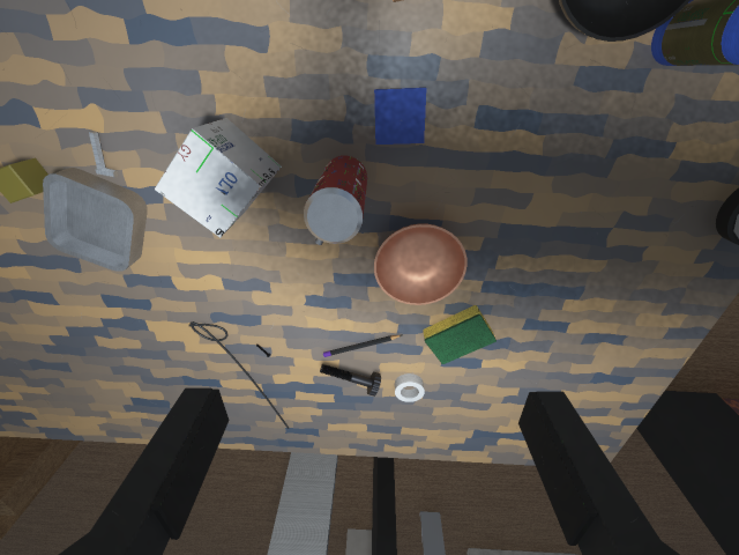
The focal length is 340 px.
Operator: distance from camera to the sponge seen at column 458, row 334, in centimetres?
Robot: 50.1 cm
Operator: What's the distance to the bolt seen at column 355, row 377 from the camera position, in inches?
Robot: 22.2 in
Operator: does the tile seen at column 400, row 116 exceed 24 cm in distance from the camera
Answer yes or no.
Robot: yes
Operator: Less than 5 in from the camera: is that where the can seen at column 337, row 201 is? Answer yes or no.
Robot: no
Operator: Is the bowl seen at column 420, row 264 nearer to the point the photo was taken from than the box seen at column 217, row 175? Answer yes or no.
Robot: no
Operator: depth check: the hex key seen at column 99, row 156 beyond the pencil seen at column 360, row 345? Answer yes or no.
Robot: no
